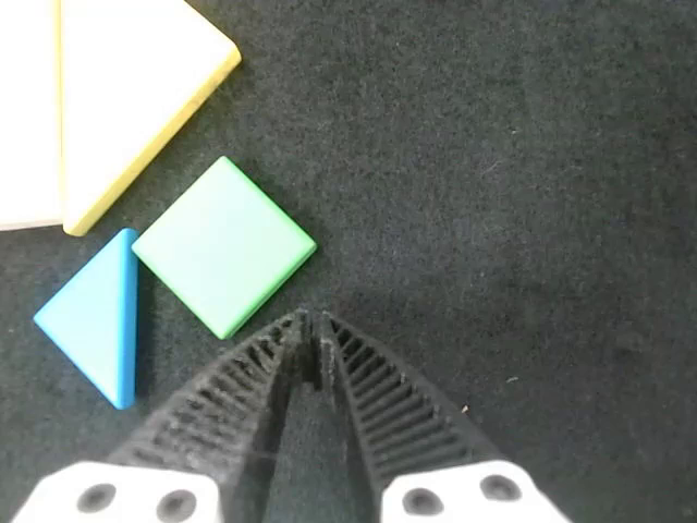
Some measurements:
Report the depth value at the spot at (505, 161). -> 5.4 in
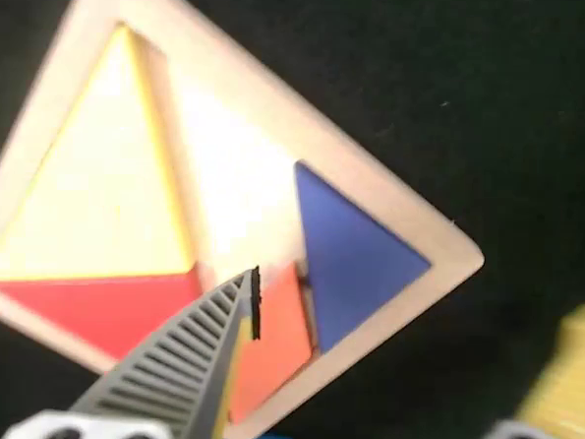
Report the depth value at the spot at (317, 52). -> 4.4 in
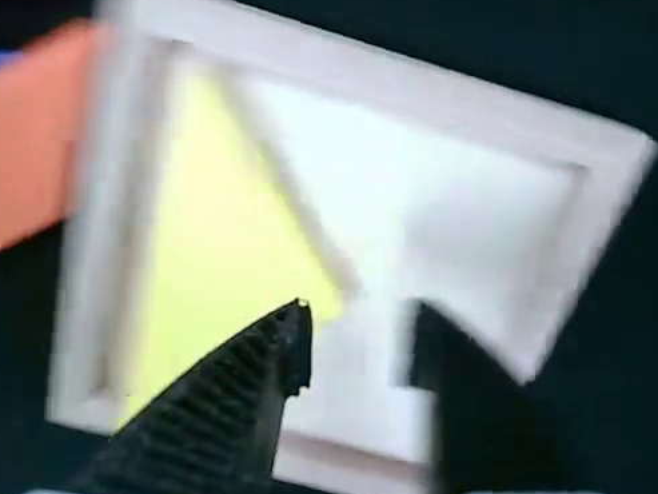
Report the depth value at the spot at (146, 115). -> 5.6 in
